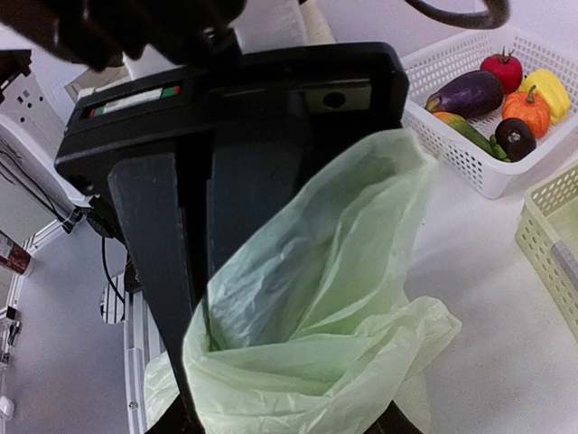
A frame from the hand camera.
depth to the cream basket at pixel (551, 235)	218mm
the white basket at pixel (470, 172) depth (from camera)	341mm
measured distance the cream basket at pixel (551, 235) to the white basket at pixel (470, 172)	145mm
the spot at pixel (301, 41) depth from viewpoint	73mm
